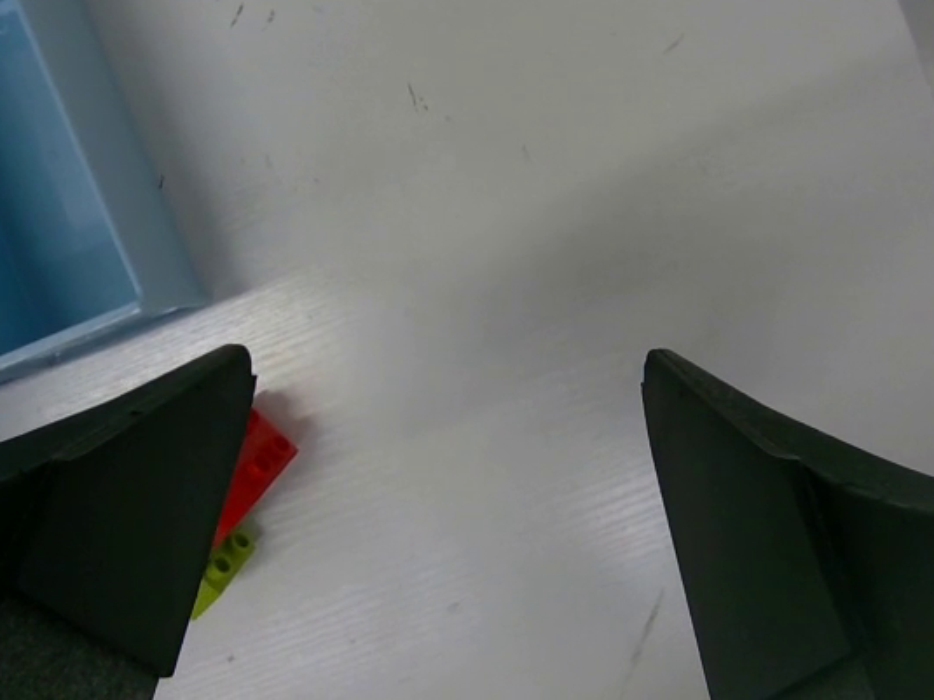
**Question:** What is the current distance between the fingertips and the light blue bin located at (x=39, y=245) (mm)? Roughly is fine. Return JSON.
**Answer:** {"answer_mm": 228}

